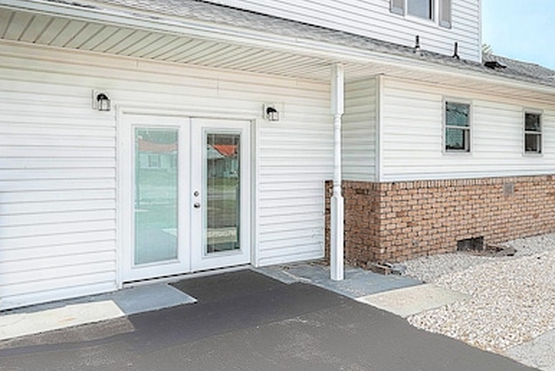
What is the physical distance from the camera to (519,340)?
4.48 m

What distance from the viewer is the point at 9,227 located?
4910 mm

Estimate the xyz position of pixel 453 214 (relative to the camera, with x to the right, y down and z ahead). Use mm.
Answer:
(3247, 537, 8369)

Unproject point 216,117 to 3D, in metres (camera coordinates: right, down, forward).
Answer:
(-0.89, -0.99, 6.41)

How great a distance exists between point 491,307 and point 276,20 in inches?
187

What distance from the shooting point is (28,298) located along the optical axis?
508 centimetres

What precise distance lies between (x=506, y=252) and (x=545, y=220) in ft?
9.39

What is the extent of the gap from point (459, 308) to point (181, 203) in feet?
12.4

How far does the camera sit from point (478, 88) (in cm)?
851

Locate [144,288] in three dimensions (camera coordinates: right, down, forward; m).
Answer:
(-1.73, 1.33, 5.81)

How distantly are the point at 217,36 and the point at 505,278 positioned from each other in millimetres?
5304

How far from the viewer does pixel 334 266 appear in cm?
660

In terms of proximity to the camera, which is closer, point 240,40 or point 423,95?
point 240,40

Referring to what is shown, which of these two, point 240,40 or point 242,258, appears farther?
point 242,258

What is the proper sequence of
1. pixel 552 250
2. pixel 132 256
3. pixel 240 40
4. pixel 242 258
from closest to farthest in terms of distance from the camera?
pixel 240 40 < pixel 132 256 < pixel 242 258 < pixel 552 250

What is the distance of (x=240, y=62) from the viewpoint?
6.06m

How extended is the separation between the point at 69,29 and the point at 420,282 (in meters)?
5.47

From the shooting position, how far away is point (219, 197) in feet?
21.8

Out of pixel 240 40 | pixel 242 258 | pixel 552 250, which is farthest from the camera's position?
pixel 552 250

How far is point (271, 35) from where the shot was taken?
5180 mm

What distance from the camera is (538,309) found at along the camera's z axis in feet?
17.4

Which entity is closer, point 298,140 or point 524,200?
point 298,140

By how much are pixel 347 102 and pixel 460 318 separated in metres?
3.99
